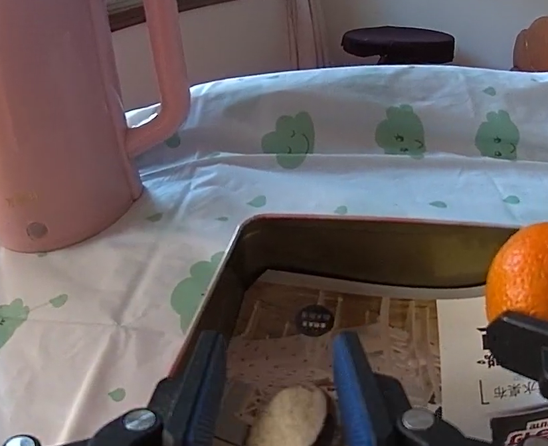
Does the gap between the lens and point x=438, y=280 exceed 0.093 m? Yep.
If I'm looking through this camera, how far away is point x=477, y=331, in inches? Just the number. 6.9
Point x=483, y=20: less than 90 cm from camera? Nope.
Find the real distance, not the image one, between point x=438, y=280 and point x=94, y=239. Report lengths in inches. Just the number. 9.2
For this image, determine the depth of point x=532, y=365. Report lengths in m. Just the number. 0.088
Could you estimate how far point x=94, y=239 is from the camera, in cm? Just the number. 28.1
